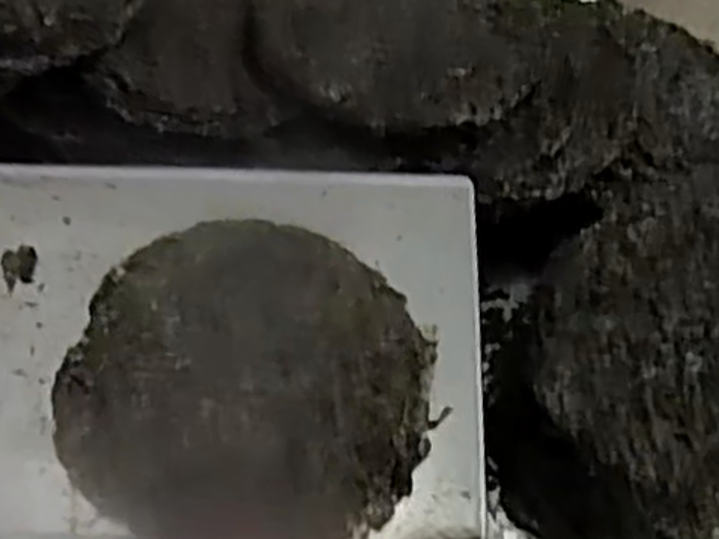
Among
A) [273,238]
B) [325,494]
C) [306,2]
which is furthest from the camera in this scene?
[306,2]

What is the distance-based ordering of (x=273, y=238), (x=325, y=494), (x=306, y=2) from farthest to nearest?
1. (x=306, y=2)
2. (x=273, y=238)
3. (x=325, y=494)

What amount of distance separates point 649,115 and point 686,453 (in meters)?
0.277

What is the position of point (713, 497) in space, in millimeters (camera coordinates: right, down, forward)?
(206, 132, 592)

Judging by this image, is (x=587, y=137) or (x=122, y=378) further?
(x=587, y=137)

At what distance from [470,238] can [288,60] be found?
0.547 ft

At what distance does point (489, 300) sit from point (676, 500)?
24.6 centimetres

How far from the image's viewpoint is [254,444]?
1.756 ft

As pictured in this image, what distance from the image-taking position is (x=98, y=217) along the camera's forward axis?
607mm

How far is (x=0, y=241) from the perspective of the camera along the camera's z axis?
59.5 centimetres

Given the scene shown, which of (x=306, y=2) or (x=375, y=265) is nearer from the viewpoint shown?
(x=375, y=265)

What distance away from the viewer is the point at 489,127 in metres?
0.662

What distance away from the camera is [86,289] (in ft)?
1.927

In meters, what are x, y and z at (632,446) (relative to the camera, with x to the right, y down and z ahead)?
(0.160, 0.103, 0.596)

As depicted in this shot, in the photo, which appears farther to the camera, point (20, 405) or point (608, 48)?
point (608, 48)

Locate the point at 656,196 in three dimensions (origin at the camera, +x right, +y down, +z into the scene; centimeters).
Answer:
(21.4, -5.3, 72.1)

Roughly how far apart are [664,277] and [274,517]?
0.302 m

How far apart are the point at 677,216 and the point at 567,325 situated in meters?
0.118

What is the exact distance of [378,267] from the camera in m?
0.599

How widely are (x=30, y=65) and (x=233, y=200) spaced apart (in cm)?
14.6

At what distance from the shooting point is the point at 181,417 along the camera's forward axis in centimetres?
53.9

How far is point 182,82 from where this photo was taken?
2.072 ft

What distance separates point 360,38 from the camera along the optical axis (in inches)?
26.61
